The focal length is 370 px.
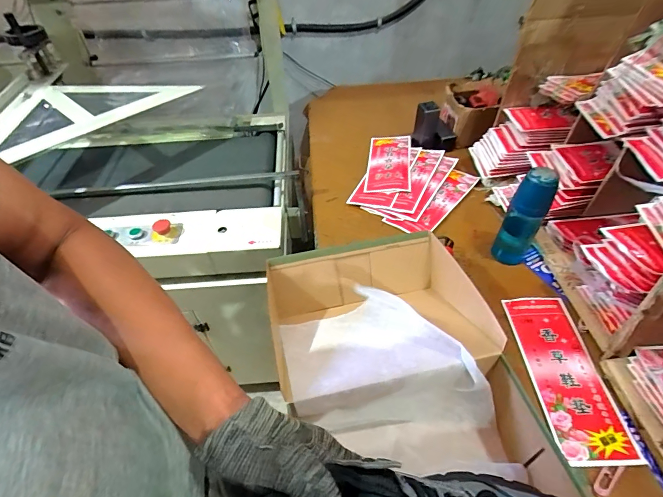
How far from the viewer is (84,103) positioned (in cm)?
109.0

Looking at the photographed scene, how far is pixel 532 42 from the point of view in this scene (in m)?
0.81

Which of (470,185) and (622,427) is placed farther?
(470,185)

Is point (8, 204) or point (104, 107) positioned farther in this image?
point (104, 107)

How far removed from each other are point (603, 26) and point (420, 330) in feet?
2.41

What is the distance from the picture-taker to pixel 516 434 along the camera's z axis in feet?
1.73

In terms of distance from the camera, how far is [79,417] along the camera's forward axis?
251 mm

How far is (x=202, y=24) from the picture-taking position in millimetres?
1514

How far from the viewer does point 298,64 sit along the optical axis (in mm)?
1925

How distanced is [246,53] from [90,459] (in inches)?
59.02

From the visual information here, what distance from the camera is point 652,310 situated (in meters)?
0.56

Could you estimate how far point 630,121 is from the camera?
2.295 feet

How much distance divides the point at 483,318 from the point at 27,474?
0.57 metres

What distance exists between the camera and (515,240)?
80.3 cm

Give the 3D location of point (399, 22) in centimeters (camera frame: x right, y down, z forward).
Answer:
(29.2, -96.4, 158.4)

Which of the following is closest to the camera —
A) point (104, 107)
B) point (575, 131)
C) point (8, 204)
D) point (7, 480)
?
point (7, 480)

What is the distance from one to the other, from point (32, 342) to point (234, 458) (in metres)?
0.15

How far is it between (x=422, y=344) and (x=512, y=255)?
0.38 m

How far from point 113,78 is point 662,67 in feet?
5.52

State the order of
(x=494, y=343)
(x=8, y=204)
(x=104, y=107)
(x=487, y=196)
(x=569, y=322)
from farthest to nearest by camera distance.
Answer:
(x=104, y=107), (x=487, y=196), (x=569, y=322), (x=494, y=343), (x=8, y=204)

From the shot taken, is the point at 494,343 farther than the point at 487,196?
No

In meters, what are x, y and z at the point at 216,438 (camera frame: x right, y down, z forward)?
(-0.083, 0.137, 0.268)

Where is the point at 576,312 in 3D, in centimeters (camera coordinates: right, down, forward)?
(48.1, 12.6, 72.8)
